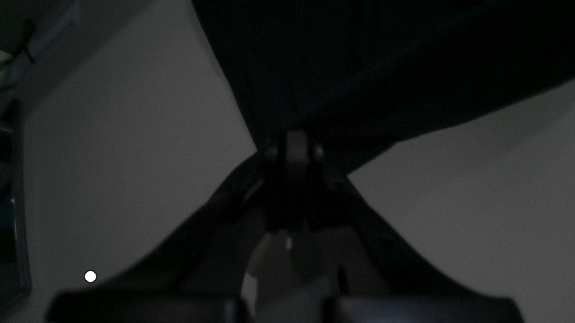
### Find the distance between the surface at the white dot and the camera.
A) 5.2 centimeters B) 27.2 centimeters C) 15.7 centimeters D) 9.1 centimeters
B

